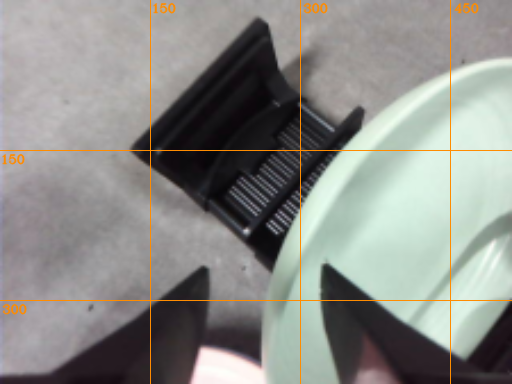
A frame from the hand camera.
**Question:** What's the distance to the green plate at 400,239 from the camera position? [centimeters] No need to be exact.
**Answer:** 18 cm.

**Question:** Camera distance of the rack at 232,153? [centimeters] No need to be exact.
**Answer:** 27 cm.

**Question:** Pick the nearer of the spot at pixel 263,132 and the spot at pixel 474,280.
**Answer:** The spot at pixel 474,280.

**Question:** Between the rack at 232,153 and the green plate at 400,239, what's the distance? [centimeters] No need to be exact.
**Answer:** 14 cm.

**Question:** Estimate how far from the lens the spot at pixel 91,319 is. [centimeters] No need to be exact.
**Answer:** 28 cm.

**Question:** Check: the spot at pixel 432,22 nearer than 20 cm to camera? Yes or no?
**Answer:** No.

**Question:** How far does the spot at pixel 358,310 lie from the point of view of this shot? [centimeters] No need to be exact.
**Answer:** 9 cm.

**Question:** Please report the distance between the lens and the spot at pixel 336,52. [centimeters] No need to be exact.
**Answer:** 30 cm.

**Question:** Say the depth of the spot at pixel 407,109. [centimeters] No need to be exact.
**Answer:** 12 cm.

